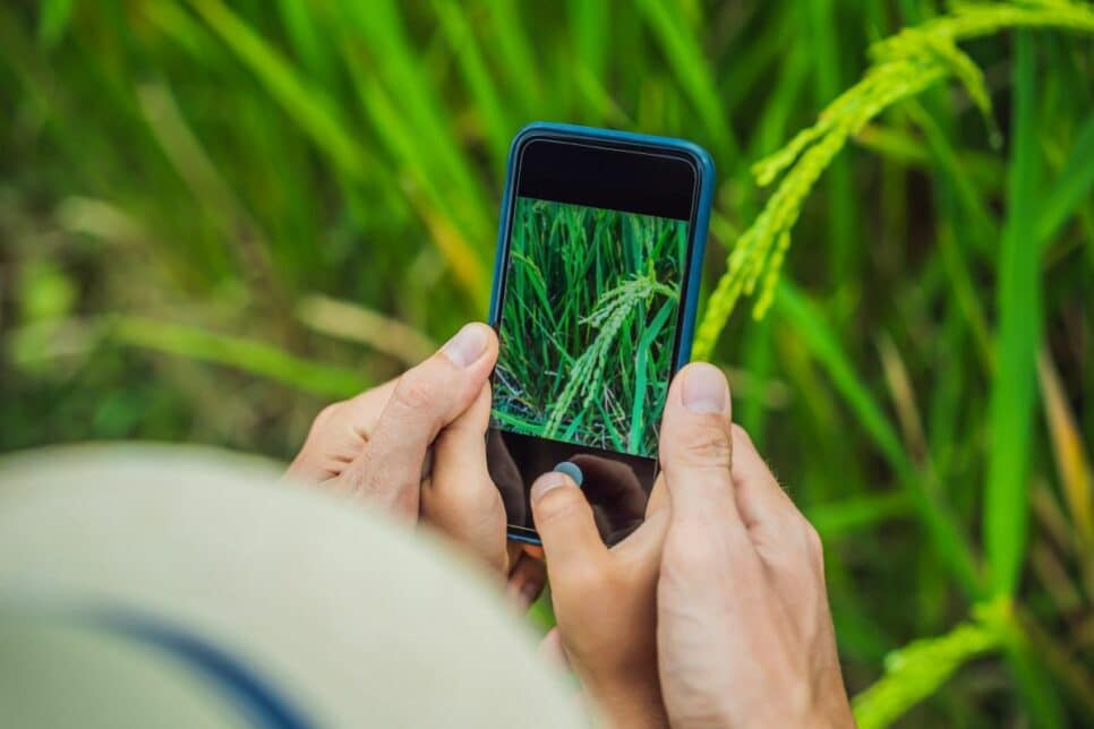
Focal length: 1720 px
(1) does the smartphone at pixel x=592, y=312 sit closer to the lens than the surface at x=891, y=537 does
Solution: yes
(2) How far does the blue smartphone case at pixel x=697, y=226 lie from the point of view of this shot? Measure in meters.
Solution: 0.561 m
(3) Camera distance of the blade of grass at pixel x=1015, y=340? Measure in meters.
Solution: 0.603 m
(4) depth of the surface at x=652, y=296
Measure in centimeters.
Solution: 56.5 cm
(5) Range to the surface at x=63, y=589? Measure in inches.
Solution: 13.5 in
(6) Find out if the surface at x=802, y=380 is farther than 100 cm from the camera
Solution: no
